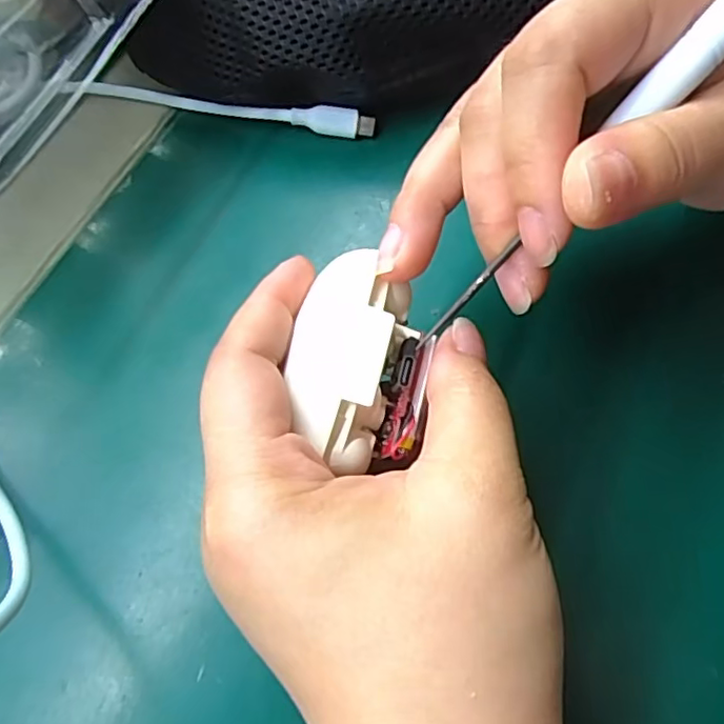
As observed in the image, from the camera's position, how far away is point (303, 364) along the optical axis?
0.16 metres

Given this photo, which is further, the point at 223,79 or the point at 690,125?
the point at 223,79

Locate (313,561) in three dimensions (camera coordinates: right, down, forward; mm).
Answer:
(-10, 39, 125)

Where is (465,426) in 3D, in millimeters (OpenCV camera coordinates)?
(24, 15, 147)

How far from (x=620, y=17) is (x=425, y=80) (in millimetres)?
125

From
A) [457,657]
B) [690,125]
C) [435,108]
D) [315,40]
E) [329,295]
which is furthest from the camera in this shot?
[435,108]

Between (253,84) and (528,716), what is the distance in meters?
0.23

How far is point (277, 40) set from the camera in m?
0.23

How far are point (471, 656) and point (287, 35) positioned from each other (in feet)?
0.70

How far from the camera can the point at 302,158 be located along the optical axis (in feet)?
0.88

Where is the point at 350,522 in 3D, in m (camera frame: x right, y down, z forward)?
(-0.002, 0.033, 0.129)

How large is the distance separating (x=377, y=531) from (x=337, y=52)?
18.4cm

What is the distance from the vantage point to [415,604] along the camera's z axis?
12.1 centimetres

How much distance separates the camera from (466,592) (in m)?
0.12

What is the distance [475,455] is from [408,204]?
0.07 meters

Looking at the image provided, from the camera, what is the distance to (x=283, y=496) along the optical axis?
132 millimetres

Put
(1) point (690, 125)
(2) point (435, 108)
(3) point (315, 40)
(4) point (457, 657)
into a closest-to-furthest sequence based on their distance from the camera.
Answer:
(4) point (457, 657), (1) point (690, 125), (3) point (315, 40), (2) point (435, 108)

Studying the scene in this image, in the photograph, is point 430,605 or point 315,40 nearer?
point 430,605

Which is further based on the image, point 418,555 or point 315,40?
point 315,40

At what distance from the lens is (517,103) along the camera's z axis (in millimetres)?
142

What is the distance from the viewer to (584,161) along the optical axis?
0.13 metres

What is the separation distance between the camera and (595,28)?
0.446 feet

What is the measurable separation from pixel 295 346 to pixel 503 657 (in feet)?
0.28
